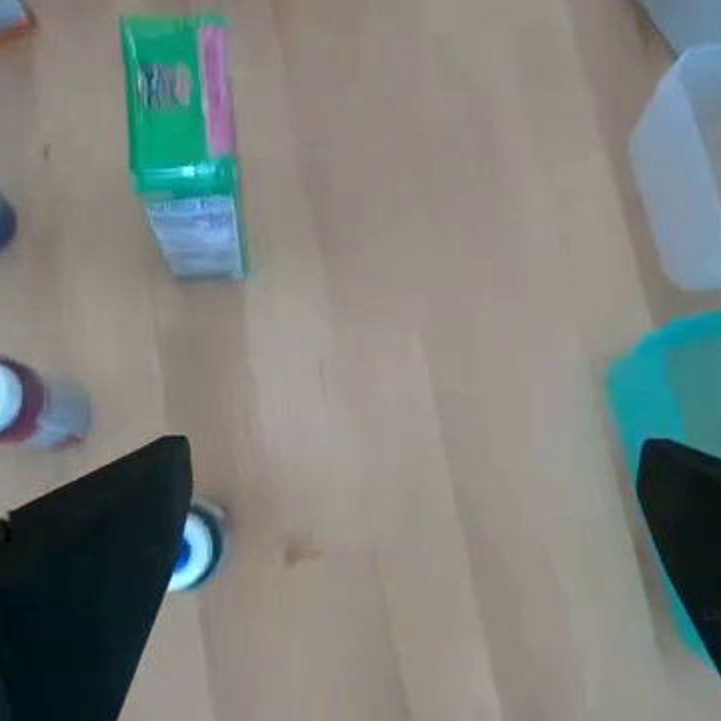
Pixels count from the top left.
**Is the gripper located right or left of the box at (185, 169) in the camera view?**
right

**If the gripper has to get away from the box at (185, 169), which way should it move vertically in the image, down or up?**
down

